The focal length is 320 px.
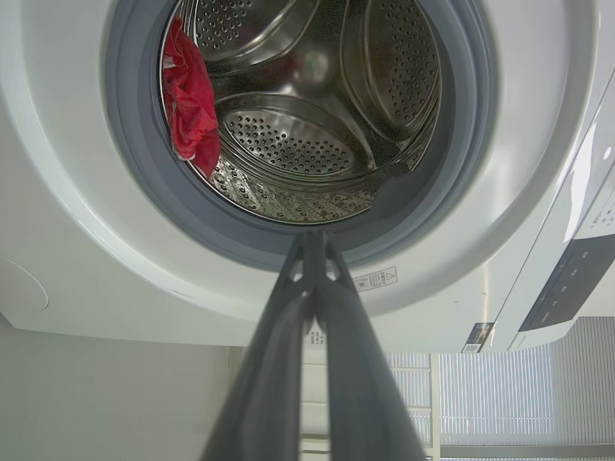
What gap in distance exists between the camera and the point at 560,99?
243 millimetres

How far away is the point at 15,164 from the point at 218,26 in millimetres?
428

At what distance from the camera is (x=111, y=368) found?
0.76 metres

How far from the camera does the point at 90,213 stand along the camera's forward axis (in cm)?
34.8

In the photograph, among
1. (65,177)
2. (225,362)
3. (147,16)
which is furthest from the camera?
(225,362)

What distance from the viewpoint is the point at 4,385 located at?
50.3 centimetres

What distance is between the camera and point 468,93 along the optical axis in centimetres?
25.5

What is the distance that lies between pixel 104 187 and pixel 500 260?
1.414 ft

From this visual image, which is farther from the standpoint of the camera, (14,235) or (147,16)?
(14,235)

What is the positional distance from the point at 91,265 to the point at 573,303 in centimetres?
59.8

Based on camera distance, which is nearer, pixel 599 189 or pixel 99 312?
pixel 599 189

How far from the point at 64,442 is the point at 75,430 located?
0.109 feet

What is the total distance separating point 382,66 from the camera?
575 millimetres

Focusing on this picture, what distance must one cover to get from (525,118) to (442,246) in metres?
0.15

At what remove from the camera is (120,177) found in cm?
32.9

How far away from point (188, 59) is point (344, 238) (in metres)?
0.28

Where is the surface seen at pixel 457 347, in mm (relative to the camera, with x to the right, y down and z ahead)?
(205, 162, 428)

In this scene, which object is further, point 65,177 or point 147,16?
point 65,177

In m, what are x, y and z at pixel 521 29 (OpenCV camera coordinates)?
(0.165, -0.155, 0.226)

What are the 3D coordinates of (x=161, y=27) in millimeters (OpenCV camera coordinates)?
(-134, -186, 282)

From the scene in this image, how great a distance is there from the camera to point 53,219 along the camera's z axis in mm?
342

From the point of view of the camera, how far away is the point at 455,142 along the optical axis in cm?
28.0

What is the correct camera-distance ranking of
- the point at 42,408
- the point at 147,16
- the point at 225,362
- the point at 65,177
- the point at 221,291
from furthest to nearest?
the point at 225,362 > the point at 42,408 > the point at 221,291 > the point at 65,177 > the point at 147,16
